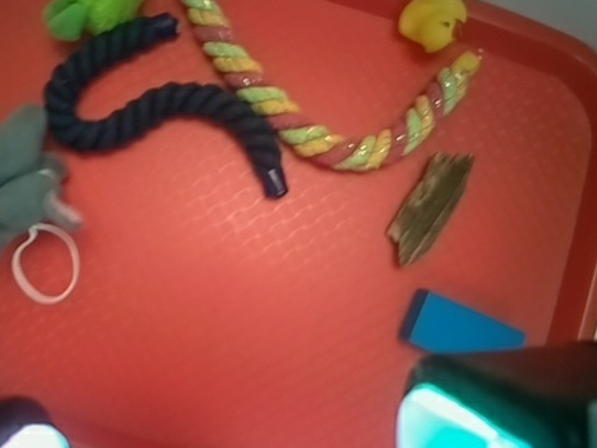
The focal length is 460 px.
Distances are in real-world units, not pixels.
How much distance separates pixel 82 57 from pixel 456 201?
0.209 meters

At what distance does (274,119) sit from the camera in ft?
0.785

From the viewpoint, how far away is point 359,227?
25.4cm

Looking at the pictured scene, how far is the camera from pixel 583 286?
0.261 meters

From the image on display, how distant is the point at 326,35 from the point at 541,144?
136 millimetres

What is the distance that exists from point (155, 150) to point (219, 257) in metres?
0.067

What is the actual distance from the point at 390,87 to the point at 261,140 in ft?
0.269

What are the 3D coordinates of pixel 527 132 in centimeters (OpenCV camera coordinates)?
(13.0, -5.2, 27.3)

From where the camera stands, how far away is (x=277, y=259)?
24.6cm

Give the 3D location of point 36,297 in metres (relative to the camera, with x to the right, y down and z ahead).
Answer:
(-0.139, 0.039, 0.225)

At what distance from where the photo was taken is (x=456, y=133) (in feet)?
0.875

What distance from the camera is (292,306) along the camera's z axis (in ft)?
0.804

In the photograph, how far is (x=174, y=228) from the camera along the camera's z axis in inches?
9.44

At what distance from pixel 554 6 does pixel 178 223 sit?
0.229 metres

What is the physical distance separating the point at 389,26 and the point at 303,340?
0.592 feet

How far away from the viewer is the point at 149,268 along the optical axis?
0.236 meters

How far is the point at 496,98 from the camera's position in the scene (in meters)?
0.272

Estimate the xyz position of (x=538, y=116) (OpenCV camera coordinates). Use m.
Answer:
(0.137, -0.061, 0.275)
